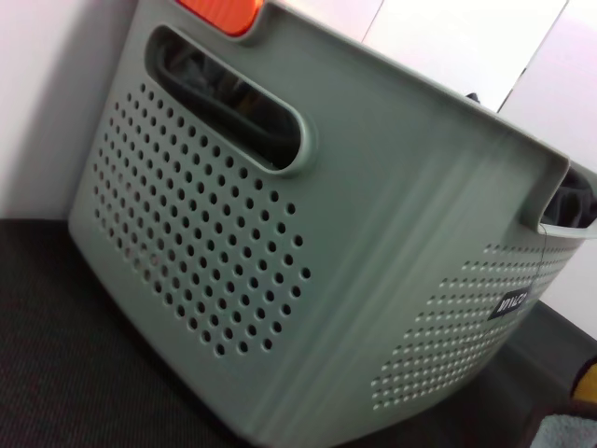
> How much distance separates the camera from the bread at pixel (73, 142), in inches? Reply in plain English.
The camera can't see the bread from here.
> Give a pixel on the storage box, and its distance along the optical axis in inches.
(308, 271), 9.6 in
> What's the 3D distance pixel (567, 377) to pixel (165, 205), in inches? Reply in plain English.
Somewhere around 18.6 in.
